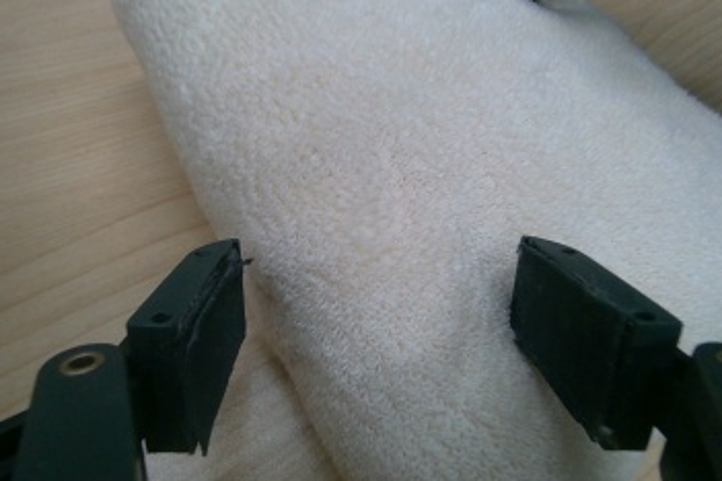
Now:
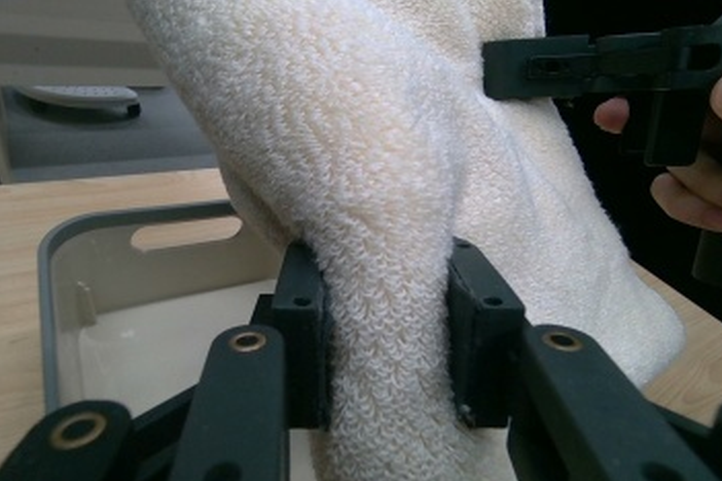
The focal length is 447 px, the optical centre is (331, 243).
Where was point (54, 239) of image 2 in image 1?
out of view
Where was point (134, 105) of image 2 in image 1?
out of view
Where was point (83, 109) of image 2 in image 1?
out of view
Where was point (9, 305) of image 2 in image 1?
out of view
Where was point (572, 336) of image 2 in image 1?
on the gripper
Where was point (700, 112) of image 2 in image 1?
out of view
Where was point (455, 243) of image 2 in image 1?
moved
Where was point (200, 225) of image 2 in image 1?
out of view
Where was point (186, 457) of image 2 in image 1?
on the gripper
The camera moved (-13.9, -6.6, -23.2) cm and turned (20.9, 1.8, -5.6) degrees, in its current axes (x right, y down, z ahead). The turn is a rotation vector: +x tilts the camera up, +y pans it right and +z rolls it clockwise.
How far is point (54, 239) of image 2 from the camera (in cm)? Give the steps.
Match in image 1: out of view, so can't triangulate
Depth ≈ 27.4 cm
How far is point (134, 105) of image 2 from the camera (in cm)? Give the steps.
Match in image 1: out of view, so can't triangulate
Depth ≈ 179.8 cm
